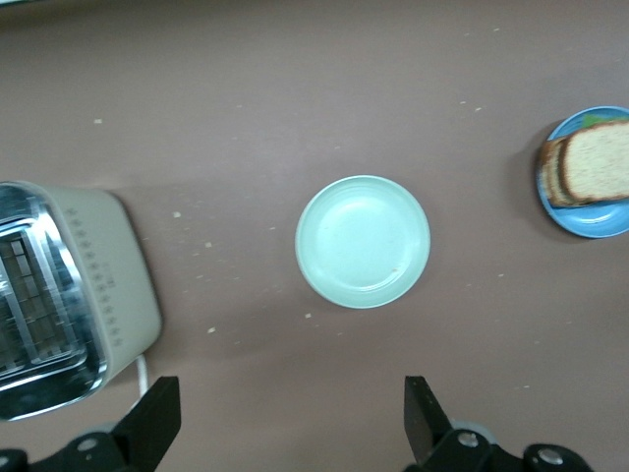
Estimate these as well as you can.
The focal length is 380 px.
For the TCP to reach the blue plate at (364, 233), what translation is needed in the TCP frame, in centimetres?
Right: 8.0 centimeters, up: 3.6 centimeters, forward: 42.2 centimeters
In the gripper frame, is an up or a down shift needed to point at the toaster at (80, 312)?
Down
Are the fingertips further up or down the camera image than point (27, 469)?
Up
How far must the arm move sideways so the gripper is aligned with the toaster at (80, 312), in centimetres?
Left: 24.2 centimeters
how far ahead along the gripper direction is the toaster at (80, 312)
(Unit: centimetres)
23.4 centimeters
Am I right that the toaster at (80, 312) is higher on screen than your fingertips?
Yes
